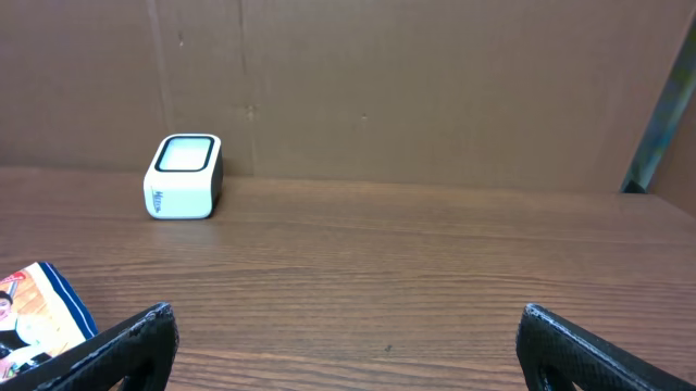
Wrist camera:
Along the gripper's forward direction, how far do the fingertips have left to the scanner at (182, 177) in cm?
36.9 centimeters
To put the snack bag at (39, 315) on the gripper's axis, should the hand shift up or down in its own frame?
Down
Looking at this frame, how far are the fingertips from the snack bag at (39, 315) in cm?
30.9 centimeters
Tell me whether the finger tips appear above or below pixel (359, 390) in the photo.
Above
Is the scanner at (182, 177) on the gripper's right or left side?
Left
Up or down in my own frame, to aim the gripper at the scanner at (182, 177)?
Down
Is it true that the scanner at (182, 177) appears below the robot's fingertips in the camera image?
No
